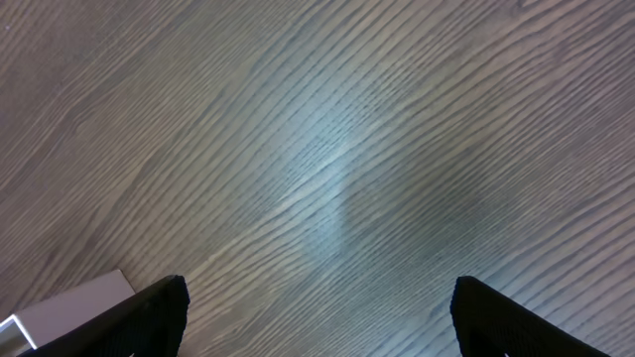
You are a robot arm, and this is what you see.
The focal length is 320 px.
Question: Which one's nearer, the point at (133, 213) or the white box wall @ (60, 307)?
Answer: the white box wall @ (60, 307)

